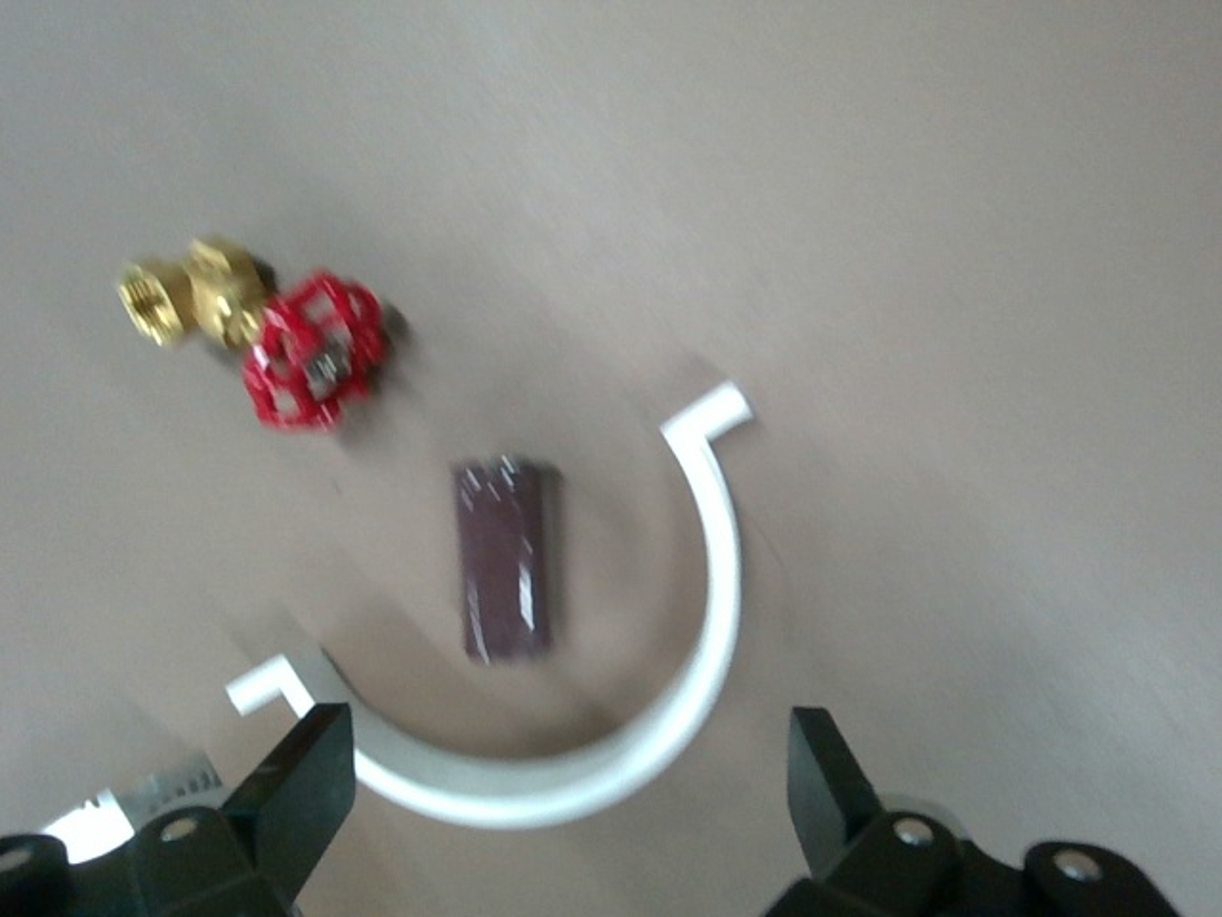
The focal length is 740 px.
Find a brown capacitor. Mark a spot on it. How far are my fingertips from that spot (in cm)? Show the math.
Where the fingertips would meet: at (570, 746), depth ≈ 16.4 cm
Brown capacitor: at (503, 491), depth ≈ 22.5 cm
Ahead = object depth - fingertip depth = 22.5 - 16.4 = 6.1 cm
Right of the fingertips ≈ -2.4 cm
Down from the fingertips ≈ -5.5 cm
Total distance = √(ahead² + right² + down²) = √(6.1² + (-2.4)² + (-5.5)²) = 8.6 cm
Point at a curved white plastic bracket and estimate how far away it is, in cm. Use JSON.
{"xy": [443, 784], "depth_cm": 24.7}
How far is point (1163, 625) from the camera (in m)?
0.225
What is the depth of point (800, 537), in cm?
23.8
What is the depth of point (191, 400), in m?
0.264
